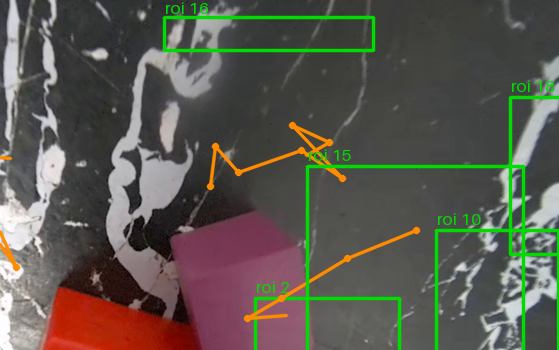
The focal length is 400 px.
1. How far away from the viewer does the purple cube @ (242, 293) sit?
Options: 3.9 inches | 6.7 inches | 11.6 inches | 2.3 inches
3.9 inches
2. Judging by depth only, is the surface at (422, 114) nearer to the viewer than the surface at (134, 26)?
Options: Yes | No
No
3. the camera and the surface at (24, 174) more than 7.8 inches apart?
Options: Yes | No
No
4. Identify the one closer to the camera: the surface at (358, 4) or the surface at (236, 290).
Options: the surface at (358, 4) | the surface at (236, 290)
the surface at (236, 290)
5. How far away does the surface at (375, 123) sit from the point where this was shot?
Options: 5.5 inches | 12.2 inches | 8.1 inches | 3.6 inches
5.5 inches
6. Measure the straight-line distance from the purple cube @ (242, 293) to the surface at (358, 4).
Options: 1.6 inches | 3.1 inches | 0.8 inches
3.1 inches
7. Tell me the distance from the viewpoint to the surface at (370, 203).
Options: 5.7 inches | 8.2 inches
5.7 inches
